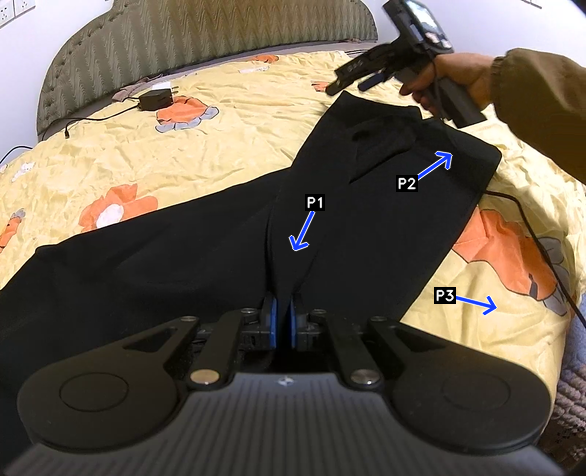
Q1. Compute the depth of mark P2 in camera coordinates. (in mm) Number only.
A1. 268

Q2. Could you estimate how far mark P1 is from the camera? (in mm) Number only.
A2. 179

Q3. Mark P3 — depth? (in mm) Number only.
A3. 142

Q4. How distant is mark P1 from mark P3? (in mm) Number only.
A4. 148

